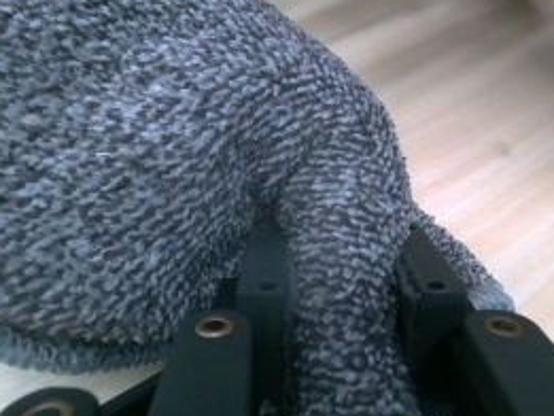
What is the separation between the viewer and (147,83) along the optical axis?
87 millimetres

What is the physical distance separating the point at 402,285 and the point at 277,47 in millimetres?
52

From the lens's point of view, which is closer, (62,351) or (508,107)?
(62,351)

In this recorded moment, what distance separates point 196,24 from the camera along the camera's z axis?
91mm

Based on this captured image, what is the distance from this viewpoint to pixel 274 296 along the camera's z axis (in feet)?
0.232

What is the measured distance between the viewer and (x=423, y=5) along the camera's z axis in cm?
16.6

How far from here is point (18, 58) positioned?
8.3 cm

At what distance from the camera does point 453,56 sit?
0.162m

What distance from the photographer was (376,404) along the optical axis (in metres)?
0.073

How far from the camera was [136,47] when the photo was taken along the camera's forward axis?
0.088 meters

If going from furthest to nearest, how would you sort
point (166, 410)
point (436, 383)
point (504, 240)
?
point (504, 240)
point (436, 383)
point (166, 410)

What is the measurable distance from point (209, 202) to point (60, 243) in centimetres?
2.7

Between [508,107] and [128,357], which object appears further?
[508,107]

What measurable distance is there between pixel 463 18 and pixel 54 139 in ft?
0.492

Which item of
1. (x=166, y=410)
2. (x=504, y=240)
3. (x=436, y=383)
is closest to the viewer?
(x=166, y=410)

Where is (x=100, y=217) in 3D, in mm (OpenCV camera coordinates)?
(-31, 2, 82)

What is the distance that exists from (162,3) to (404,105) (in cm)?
8.8

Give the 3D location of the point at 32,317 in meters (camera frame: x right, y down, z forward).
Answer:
(-0.042, 0.019, 0.079)

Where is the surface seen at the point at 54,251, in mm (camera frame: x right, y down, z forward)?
(-38, 8, 80)

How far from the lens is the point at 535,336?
0.212 feet

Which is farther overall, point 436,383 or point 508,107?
point 508,107

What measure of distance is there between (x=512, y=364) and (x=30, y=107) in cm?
8.7
